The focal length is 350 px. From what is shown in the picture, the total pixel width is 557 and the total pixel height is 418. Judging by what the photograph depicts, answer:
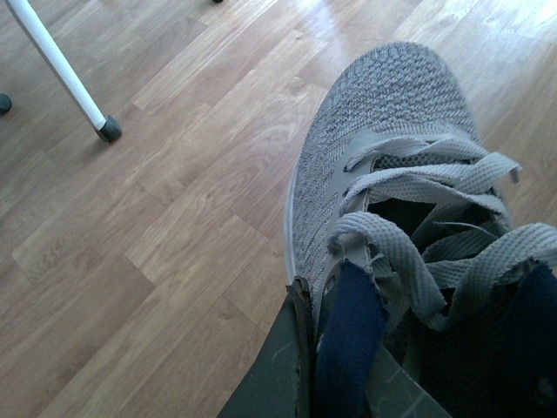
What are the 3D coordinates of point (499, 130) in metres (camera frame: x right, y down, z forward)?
(0.406, -0.153, 0.630)

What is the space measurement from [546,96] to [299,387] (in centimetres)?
80.1

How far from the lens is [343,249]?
81mm

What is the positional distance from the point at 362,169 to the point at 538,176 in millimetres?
619

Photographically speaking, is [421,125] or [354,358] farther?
[421,125]

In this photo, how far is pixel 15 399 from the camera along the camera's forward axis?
603mm

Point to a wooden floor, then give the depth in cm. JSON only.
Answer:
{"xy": [157, 260], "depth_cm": 66.9}

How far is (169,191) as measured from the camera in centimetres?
74.0

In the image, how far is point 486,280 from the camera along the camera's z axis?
0.080 metres

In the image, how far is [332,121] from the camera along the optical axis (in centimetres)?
15.0

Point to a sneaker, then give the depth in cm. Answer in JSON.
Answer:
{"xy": [383, 148], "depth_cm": 11.9}

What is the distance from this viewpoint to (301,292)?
8.5 centimetres

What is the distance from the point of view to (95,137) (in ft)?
2.838

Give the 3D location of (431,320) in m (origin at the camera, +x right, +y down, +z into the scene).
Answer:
(0.040, 0.028, 0.090)

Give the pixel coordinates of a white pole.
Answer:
[57, 64]

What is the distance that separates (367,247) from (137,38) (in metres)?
1.185

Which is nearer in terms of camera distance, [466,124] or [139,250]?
[466,124]

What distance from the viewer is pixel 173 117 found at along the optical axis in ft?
2.766

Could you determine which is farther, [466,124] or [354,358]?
[466,124]

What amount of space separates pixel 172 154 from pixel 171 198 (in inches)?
4.65
